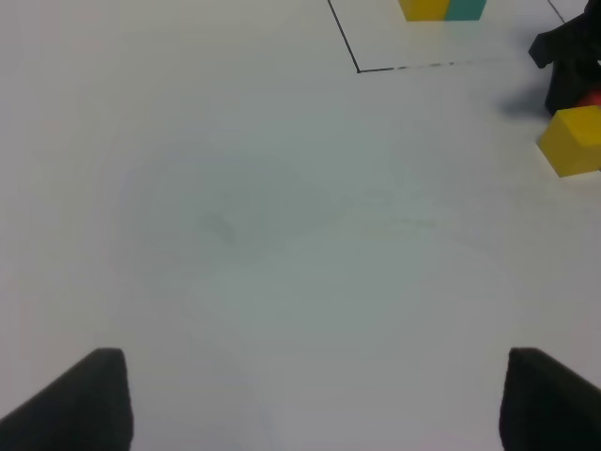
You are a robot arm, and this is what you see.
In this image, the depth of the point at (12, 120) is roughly 44 centimetres.
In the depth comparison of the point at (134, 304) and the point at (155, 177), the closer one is the point at (134, 304).
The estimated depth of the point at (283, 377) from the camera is 34 centimetres.
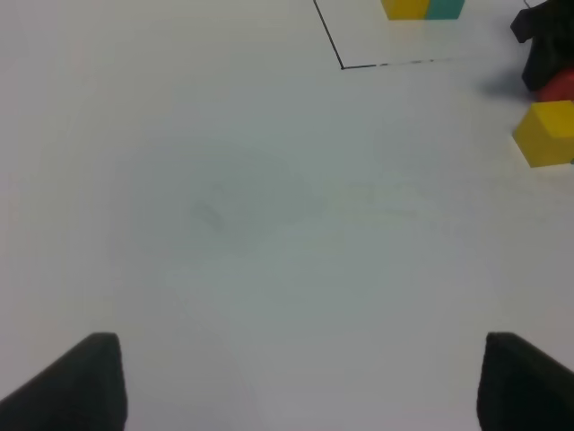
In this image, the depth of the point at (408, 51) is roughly 53 centimetres.
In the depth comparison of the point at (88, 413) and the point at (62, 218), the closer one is the point at (88, 413).
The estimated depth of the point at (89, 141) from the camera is 43 centimetres.
